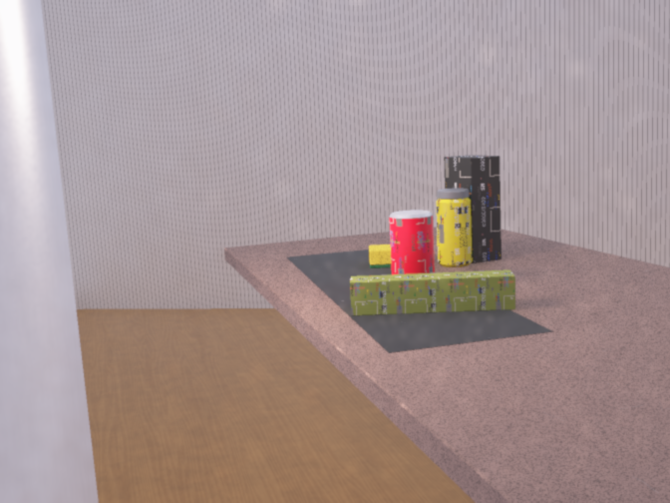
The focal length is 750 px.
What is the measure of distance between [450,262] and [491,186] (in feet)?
0.525

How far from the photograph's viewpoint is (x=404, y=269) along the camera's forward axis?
1123 millimetres

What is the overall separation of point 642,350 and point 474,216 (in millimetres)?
562

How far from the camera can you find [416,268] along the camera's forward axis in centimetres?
111.8

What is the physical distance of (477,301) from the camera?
39.83 inches

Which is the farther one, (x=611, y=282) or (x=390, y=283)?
(x=611, y=282)

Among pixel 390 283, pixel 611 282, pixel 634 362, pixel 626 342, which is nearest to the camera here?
pixel 634 362

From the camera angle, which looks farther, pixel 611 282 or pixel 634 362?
pixel 611 282

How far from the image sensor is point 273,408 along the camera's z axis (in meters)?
2.696

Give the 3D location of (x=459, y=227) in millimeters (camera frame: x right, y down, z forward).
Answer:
(217, -43, 1305)

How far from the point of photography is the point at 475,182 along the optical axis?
1.327m

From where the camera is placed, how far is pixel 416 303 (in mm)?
1018

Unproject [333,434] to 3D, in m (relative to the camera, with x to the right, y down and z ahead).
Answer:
(-0.004, 0.594, 2.437)

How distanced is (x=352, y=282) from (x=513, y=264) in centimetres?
41.9

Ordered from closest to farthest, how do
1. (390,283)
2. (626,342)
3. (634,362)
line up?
(634,362) → (626,342) → (390,283)

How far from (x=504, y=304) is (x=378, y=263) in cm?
37.7

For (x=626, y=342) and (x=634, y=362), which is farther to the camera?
(x=626, y=342)

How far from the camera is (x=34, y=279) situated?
2.723 ft

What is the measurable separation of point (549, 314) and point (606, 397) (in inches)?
11.83

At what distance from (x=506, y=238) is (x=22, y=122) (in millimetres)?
1043

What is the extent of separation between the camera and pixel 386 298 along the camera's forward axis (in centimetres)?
102.0

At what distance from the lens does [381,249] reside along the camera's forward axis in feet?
4.460

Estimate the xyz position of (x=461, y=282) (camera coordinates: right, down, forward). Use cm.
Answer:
(17.1, 4.2, 100.9)
